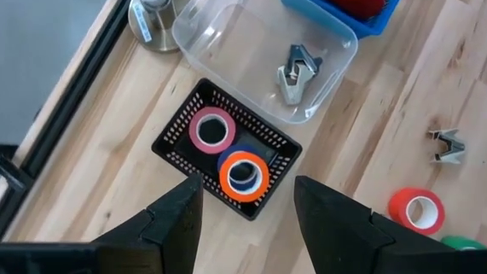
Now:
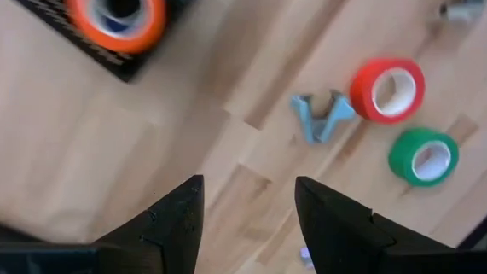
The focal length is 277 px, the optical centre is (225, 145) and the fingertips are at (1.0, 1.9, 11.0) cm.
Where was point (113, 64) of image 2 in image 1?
[238, 208]
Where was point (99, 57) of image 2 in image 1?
[230, 205]
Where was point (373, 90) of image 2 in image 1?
[406, 210]
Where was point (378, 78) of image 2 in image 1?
[407, 202]
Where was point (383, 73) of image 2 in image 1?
[409, 200]
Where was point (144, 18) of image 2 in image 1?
[256, 181]
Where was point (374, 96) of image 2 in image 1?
[407, 214]
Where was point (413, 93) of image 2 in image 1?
[436, 212]
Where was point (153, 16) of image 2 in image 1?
[261, 180]
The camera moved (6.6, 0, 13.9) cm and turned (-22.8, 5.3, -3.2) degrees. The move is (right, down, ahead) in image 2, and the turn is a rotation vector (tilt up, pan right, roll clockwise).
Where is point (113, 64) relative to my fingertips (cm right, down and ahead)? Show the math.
In image 1: (238, 208)
Lens distortion: small
Corrected for the turn = (238, 208) rotated by (22.8, -5.3, 3.2) degrees = (212, 96)
Shift in x = 212 - 113 = 99 px
Pixels from centre = 212 - 225 = -13 px
Depth = (focal length · move right - pixels from centre · move ahead) / shift = (277 · 6.6 - (-13) · 13.9) / 99 = (1828.2 - (-180.7)) / 99 = 2008.9 / 99 = 20.3 cm
Right of the camera = (x - centre x) · depth / focal length = (113 - 225) · 20.3 / 277 = -8.2 cm
Down from the camera = (y - centre y) · depth / focal length = (64 - 145) · 20.3 / 277 = -5.9 cm
From the fingertips = (right, down, depth) - fingertips = (-8.2, -5.9, 20.3) - (1.0, 1.9, 11.0) = (-9.2, -7.8, 9.3) cm
If I closed now, would that point be between the fingertips? no
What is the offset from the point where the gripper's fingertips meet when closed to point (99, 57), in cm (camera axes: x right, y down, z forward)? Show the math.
In image 1: (230, 205)
Lens distortion: small
Corrected for the turn = (230, 205) rotated by (22.8, -5.3, 3.2) degrees = (204, 93)
Shift in x = 204 - 99 = 105 px
Pixels from centre = 204 - 225 = -21 px
Depth = (focal length · move right - pixels from centre · move ahead) / shift = (277 · 6.6 - (-21) · 13.9) / 105 = (1828.2 - (-291.9)) / 105 = 2120.1 / 105 = 20.2 cm
Right of the camera = (x - centre x) · depth / focal length = (99 - 225) · 20.2 / 277 = -9.2 cm
Down from the camera = (y - centre y) · depth / focal length = (57 - 145) · 20.2 / 277 = -6.4 cm
From the fingertips = (right, down, depth) - fingertips = (-9.2, -6.4, 20.2) - (1.0, 1.9, 11.0) = (-10.2, -8.3, 9.2) cm
If I closed now, would that point be between the fingertips? no
